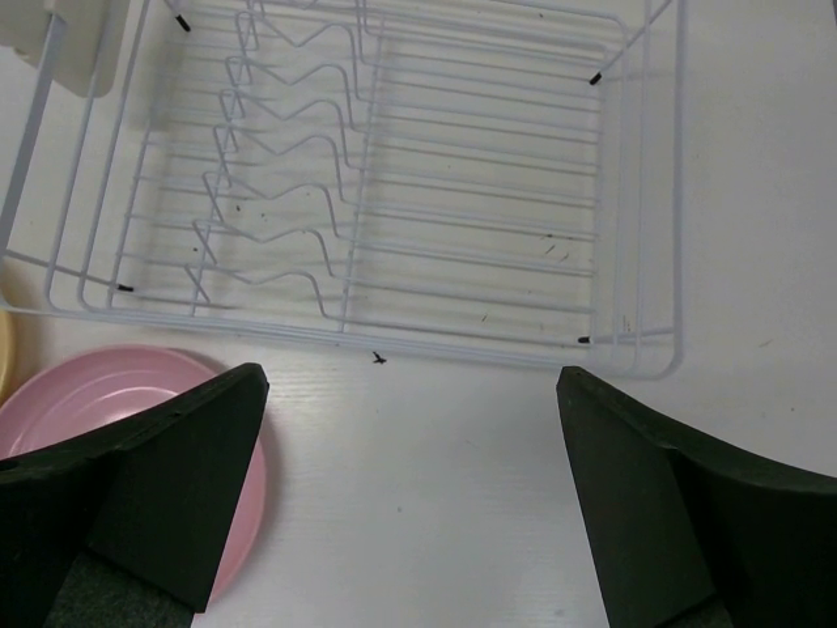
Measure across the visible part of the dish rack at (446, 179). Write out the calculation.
True size: about 48.7 cm
Edge pixels: (12, 180), (682, 188)
Apparent size = sqrt((682 - 12)^2 + (188 - 180)^2) = 670 px
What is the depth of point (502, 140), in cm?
43.7
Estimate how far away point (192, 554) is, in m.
0.108
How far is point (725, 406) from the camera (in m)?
0.416
